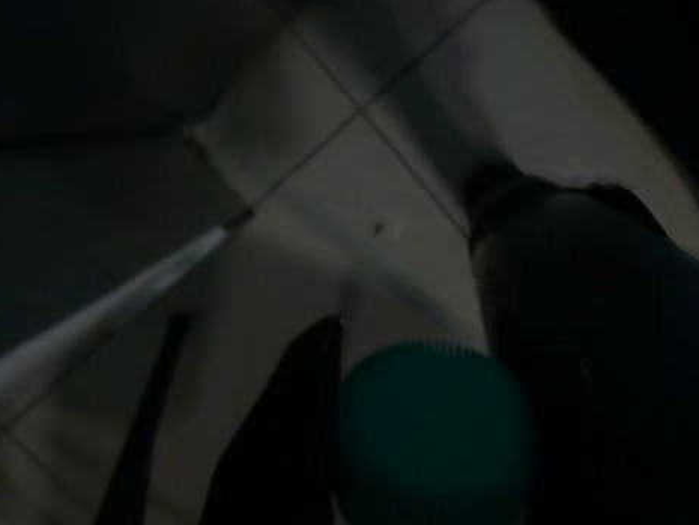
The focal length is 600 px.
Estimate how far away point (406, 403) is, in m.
0.084
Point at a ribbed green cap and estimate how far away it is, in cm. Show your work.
Pixel: (433, 435)
Edges: (338, 454), (532, 458)
Apparent span = √((532 - 338)² + (458 - 454)²) = 194 px
Real span ≈ 2.6 cm
Depth = focal length × real span / apparent span = 600 × 2.6 / 194 = 8.0 cm
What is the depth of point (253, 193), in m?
0.647
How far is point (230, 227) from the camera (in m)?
0.611
